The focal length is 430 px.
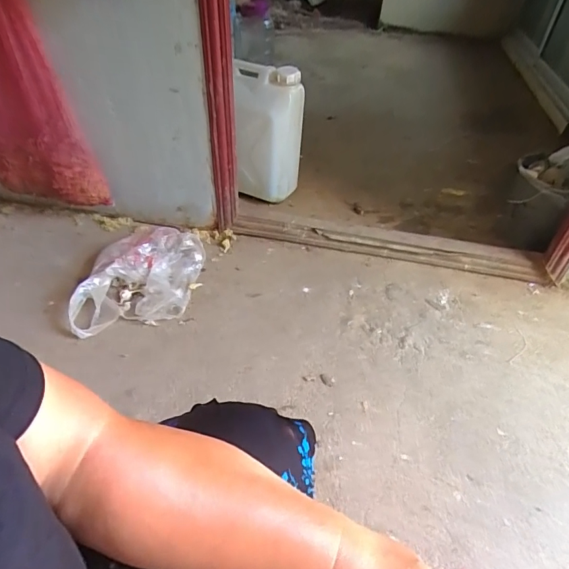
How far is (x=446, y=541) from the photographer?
74.4 centimetres

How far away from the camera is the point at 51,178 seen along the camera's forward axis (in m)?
1.18

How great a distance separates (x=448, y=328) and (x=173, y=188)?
89.5 cm

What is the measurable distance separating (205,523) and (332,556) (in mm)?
87

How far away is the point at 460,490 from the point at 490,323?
1.521ft

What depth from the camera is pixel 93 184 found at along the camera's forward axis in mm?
1185

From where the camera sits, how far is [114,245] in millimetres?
1140

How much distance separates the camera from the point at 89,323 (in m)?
1.02

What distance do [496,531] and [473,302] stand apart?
0.57 meters

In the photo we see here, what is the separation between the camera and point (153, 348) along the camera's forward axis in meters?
1.01

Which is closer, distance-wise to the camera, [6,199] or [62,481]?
[62,481]

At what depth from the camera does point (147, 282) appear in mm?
1109

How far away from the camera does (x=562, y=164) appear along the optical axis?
1.25m

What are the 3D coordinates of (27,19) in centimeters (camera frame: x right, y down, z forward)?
(-60.3, -62.3, 100.7)

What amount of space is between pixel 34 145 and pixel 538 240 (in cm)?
140.0

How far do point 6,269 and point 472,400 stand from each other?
1.26m

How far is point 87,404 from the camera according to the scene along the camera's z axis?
28.3 cm

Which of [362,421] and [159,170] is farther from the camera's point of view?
[159,170]

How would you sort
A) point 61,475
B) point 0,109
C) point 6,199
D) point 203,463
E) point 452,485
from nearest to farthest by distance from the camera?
point 61,475, point 203,463, point 452,485, point 0,109, point 6,199

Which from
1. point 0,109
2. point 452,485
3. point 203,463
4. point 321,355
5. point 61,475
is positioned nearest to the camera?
point 61,475

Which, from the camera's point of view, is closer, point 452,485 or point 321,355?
point 452,485

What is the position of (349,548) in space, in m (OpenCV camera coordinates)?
(0.044, 0.179, 0.291)

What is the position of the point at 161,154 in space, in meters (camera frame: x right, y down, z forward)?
(-0.351, -0.372, 1.226)
